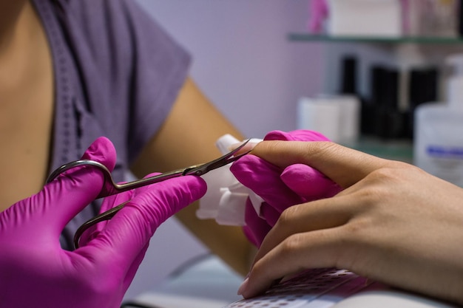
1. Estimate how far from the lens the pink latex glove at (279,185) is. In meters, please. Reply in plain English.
The pink latex glove at (279,185) lies at roughly 0.494 meters from the camera.
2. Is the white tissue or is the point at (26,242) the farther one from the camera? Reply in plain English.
Measured from the camera, the farther of the white tissue and the point at (26,242) is the white tissue.
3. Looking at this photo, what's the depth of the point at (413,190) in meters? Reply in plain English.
The point at (413,190) appears at a camera distance of 0.468 meters.
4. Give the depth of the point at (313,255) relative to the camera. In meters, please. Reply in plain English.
The distance from the camera to the point at (313,255) is 0.460 meters.
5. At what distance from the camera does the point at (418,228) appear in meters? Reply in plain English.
The point at (418,228) sits 0.454 meters from the camera.
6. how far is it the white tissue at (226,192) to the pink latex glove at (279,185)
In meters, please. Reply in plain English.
The distance from the white tissue at (226,192) to the pink latex glove at (279,185) is 0.051 meters.
